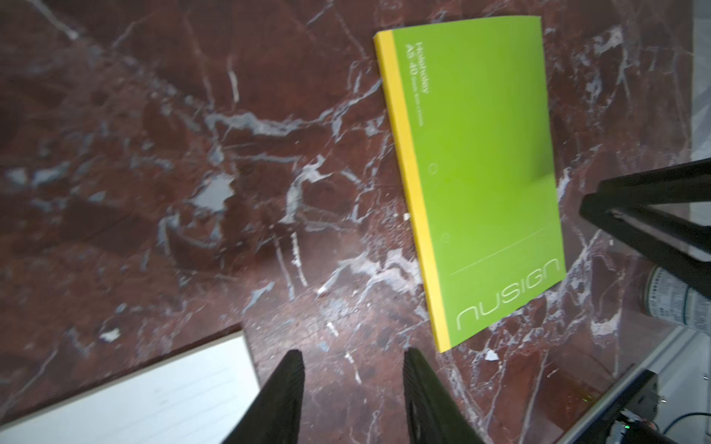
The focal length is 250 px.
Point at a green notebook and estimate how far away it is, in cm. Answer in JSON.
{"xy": [463, 73], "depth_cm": 17.6}
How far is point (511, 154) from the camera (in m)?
0.201
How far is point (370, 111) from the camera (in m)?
0.158
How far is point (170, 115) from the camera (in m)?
0.118
